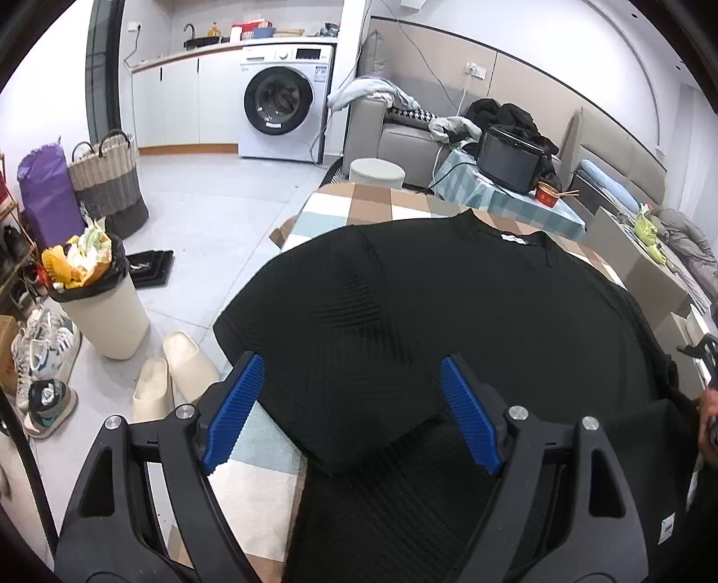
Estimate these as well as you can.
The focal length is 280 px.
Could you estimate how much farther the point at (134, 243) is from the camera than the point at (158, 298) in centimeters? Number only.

23.1

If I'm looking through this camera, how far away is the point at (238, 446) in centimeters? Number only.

17.8

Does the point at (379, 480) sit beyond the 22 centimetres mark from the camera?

no

